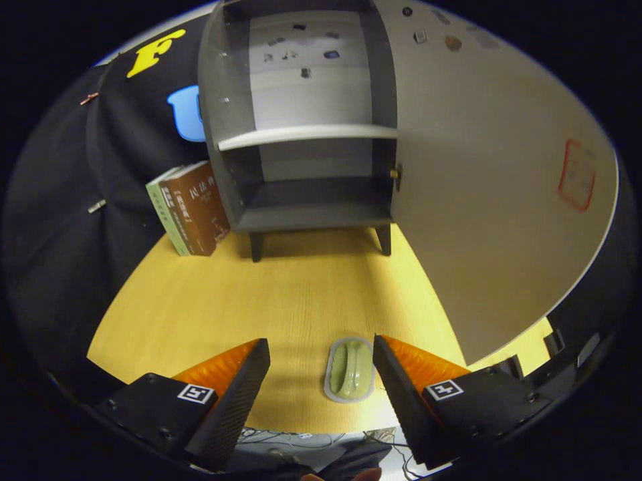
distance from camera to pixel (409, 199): 35.9 centimetres
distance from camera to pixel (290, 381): 26.6 centimetres
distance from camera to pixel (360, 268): 47.9 centimetres
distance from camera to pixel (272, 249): 55.8 centimetres
